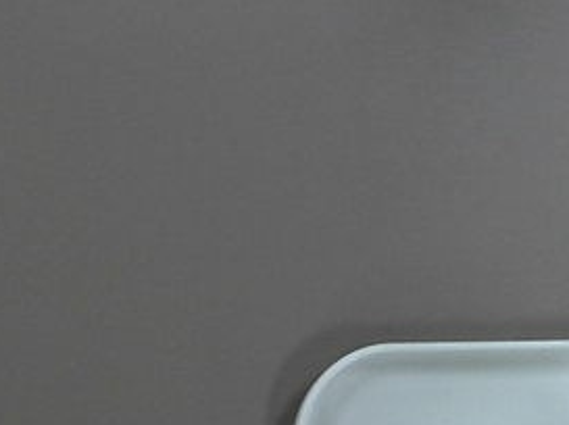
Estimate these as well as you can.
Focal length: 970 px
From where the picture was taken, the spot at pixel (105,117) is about 13.6in away.
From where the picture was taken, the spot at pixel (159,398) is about 13.1in away.
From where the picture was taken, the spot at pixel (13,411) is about 12.7in away.
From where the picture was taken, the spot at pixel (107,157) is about 13.5in away.
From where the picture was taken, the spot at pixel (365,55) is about 14.7in away.
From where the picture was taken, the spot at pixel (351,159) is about 14.3in away.
